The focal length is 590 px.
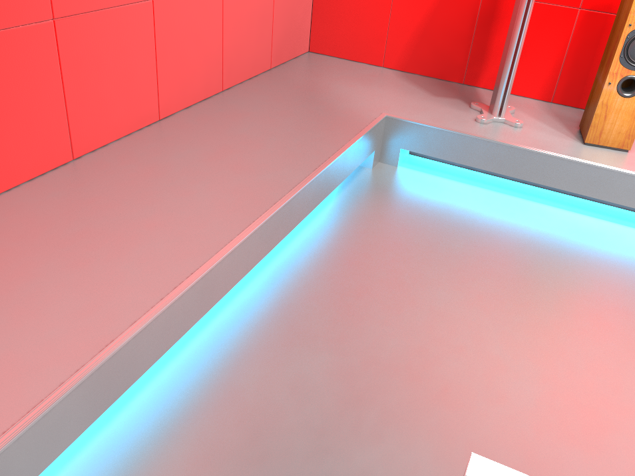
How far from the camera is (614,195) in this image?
258 centimetres

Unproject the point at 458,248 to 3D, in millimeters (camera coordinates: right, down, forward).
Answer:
(562, 41, 2357)

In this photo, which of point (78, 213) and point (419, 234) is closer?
point (78, 213)

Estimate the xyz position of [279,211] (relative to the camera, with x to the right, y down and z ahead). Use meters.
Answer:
(-0.13, -0.09, 2.01)

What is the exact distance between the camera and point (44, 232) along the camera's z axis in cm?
176

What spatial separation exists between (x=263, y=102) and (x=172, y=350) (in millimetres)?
1526

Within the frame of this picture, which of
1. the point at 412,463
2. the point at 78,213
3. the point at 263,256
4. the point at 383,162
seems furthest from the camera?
the point at 383,162

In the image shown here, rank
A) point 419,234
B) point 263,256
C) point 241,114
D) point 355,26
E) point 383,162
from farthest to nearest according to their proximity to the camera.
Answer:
point 355,26, point 383,162, point 241,114, point 419,234, point 263,256

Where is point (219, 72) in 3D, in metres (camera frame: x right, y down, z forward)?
(-0.48, -0.81, 2.88)

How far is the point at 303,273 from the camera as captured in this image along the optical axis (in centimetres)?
212

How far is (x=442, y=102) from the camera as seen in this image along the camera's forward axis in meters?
3.12

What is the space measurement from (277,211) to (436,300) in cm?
63

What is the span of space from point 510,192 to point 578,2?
1.07m

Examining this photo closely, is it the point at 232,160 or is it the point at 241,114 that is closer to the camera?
the point at 232,160

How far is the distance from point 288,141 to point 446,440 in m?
1.41

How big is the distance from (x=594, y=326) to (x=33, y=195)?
6.30 ft

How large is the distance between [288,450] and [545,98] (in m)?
2.59

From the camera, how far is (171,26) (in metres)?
2.45

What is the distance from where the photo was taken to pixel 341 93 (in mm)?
3094

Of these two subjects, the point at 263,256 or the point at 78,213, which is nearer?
the point at 78,213

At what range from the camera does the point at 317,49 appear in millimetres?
3712

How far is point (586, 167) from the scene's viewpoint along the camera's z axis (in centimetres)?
258

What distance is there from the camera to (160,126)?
2.51 m
